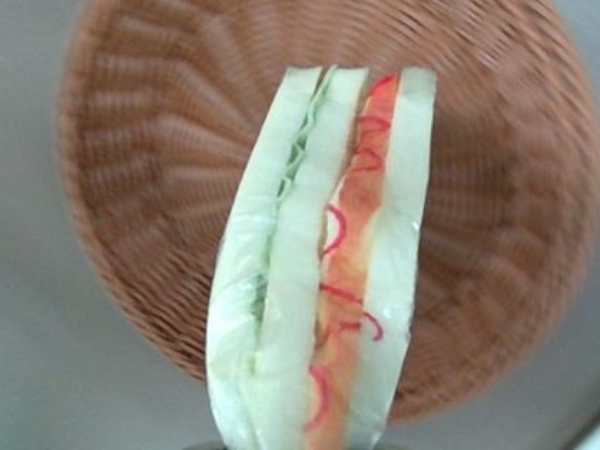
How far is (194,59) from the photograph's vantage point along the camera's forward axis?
0.33 meters

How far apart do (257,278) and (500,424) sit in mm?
295

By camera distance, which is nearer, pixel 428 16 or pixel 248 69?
pixel 428 16

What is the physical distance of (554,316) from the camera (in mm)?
267

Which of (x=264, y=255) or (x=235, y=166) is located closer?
(x=264, y=255)

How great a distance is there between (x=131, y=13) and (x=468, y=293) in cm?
24.0

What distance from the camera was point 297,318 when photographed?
0.407ft

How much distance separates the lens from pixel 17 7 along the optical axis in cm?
37.4

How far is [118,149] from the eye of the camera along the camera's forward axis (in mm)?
344

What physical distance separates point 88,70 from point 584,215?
10.44 inches

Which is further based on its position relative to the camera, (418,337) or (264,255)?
(418,337)

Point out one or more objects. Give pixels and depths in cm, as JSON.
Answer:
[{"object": "reddish-brown wicker basket", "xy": [168, 132], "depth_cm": 35.3}, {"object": "sandwich", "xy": [325, 304], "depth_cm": 12.5}]

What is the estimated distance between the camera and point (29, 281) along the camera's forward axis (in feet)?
1.47

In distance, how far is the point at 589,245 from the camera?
0.25m

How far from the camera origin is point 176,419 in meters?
0.45

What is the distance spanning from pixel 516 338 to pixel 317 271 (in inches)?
7.45

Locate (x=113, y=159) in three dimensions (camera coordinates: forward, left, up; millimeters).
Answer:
(345, 111, 39)

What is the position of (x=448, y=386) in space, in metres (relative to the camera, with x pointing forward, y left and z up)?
(0.302, -0.083, -0.090)
